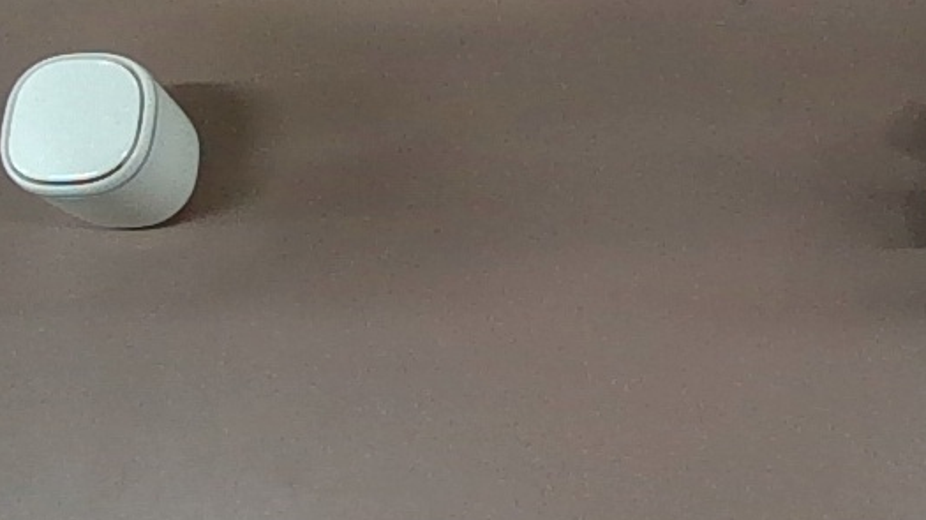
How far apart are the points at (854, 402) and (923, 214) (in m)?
0.192
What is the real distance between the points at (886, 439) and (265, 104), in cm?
67.5
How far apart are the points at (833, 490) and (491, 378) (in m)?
0.320
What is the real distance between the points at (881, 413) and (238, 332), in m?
0.593
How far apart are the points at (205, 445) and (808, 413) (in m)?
0.544
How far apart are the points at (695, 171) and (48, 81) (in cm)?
59.0
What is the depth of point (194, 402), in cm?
106.0
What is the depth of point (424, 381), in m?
1.062
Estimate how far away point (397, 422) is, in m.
1.051
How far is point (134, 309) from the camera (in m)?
1.094
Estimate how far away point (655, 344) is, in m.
1.068
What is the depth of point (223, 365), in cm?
107.3
